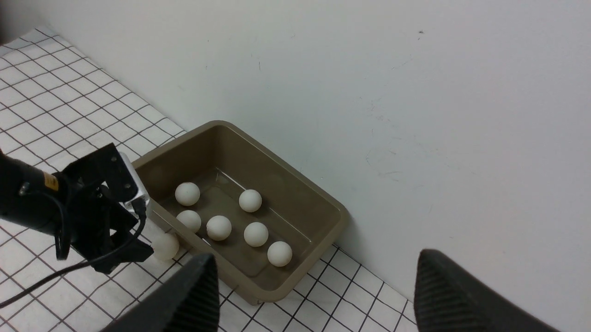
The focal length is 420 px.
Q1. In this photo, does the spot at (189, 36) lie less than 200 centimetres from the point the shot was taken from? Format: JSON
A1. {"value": true}

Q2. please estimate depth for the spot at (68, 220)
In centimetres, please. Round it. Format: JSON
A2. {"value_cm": 42}

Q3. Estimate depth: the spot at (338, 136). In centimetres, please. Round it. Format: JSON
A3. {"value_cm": 63}

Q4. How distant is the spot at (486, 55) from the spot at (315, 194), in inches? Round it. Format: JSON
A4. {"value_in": 13}

